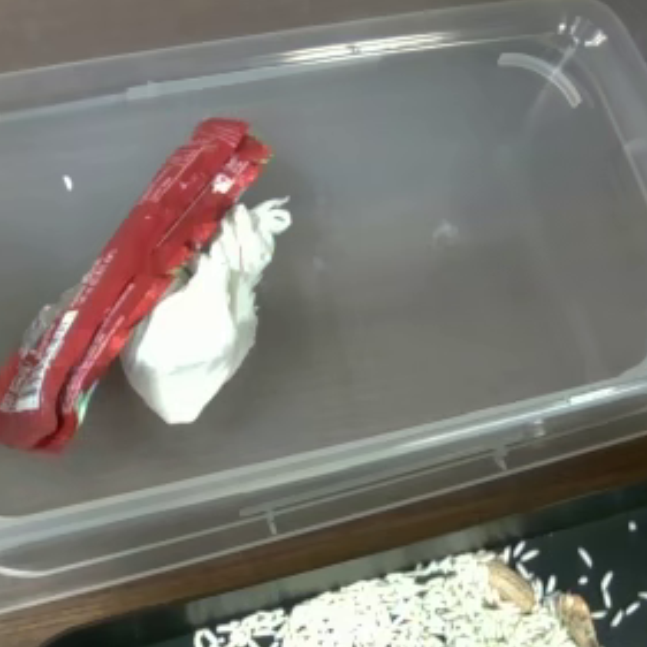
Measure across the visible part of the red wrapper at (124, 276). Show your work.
Actual size: about 12.8 cm
Opposite edges: (7, 444), (235, 120)
Size in pixels = sqrt((235 - 7)^2 + (444 - 120)^2) = 396 px
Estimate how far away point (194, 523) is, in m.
0.24
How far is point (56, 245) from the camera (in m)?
0.26
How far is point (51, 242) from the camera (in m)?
0.26
